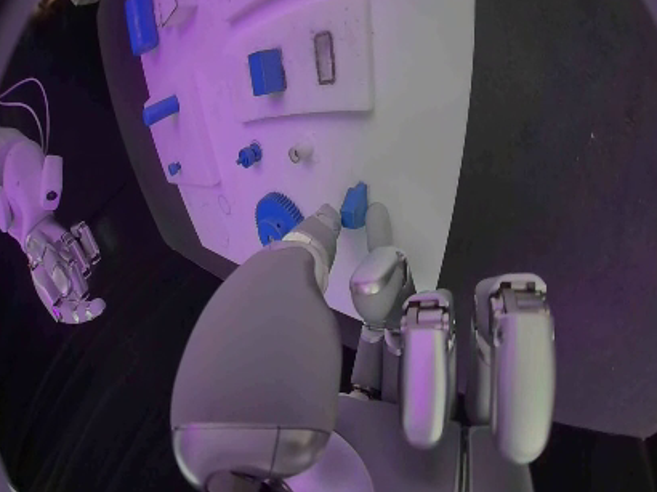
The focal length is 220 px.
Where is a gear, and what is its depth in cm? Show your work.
Location: (278, 218)
Opposite edges: (256, 230), (292, 202)
Apparent size = sqrt((292 - 256)**2 + (230 - 202)**2) = 46 px
Real size ~ 4.2 cm
Depth = focal length * real size / apparent size = 220 * 4.2 / 46 = 20.1 cm
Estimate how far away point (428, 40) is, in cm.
8.4
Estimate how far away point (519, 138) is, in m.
0.10
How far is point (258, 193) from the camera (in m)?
0.21
